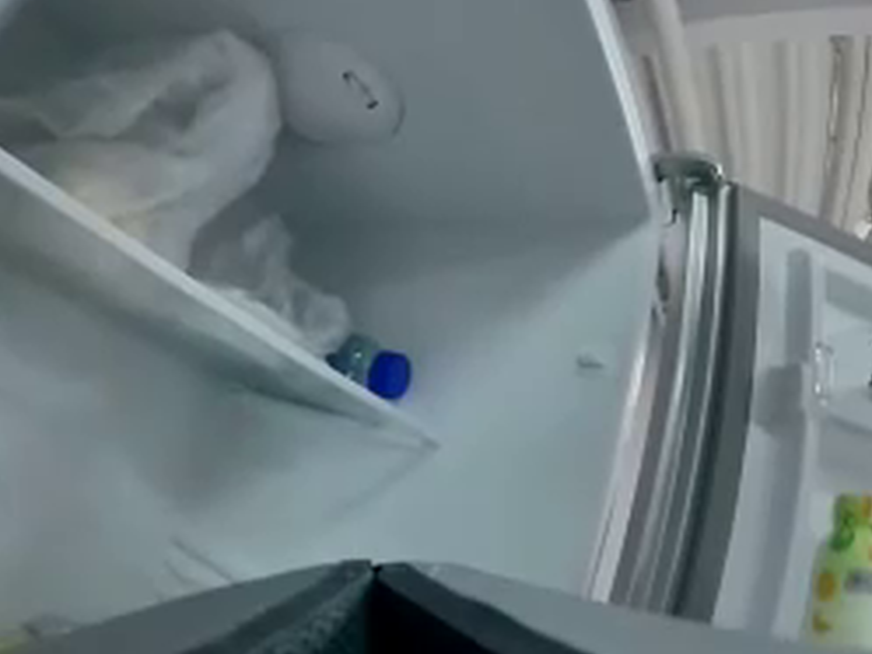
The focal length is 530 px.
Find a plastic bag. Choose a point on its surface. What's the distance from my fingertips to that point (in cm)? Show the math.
Where the fingertips would meet: at (411, 559), depth ≈ 11.0 cm
Plastic bag: at (250, 267), depth ≈ 39.1 cm
Forward = object depth - fingertip depth = 39.1 - 11.0 = 28.1 cm
Right of the fingertips ≈ -10.2 cm
Down from the fingertips ≈ -9.1 cm
Distance = sqrt(forward^2 + right^2 + down^2) = sqrt(28.1^2 + (-10.2)^2 + (-9.1)^2) = 31.2 cm
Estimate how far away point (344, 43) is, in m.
0.35
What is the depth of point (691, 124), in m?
1.66
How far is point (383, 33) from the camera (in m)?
0.34
